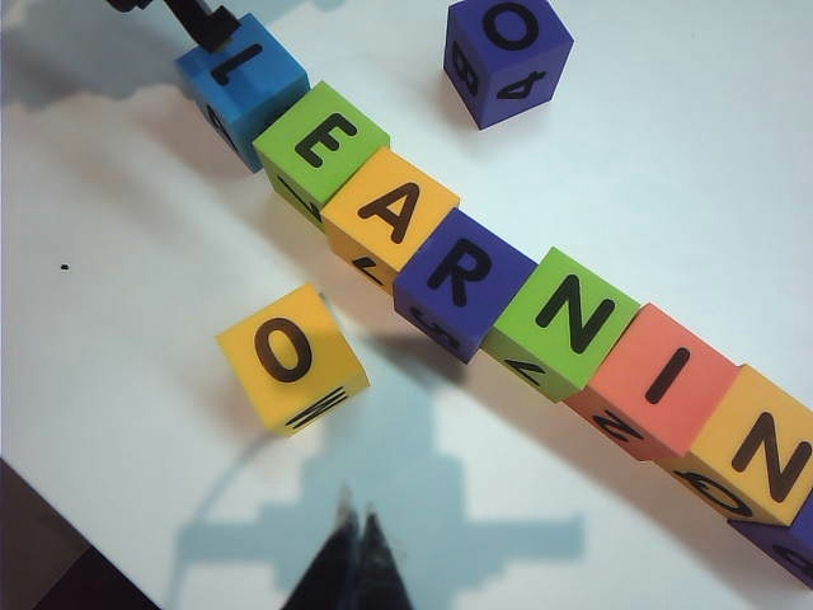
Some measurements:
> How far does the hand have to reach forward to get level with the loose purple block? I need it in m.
0.262 m
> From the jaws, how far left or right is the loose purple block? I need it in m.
right by 0.052 m
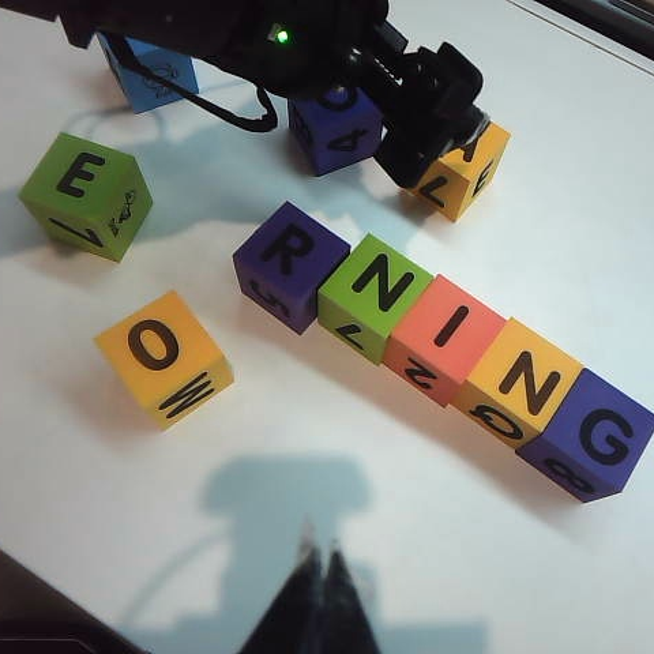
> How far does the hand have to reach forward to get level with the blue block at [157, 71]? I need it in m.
0.393 m
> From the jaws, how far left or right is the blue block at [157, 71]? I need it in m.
left by 0.154 m
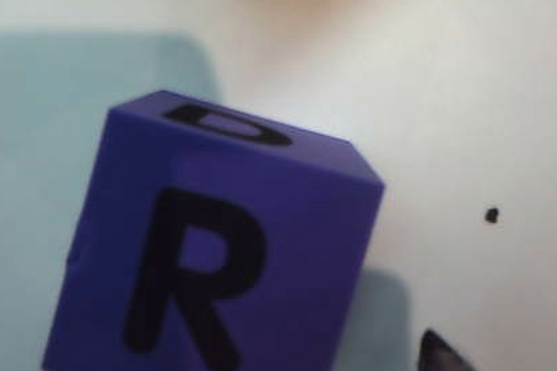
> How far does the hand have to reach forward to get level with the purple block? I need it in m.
0.021 m
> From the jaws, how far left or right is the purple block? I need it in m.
right by 0.006 m
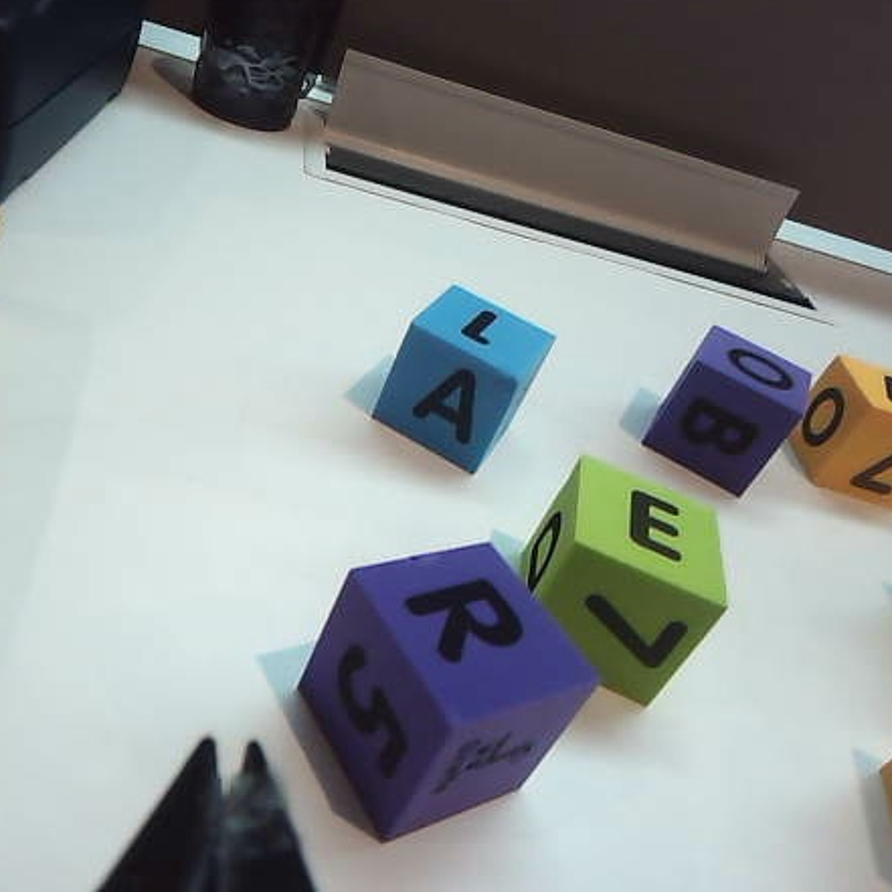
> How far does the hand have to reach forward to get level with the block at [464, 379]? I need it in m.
0.264 m
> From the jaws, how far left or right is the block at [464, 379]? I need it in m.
right by 0.066 m
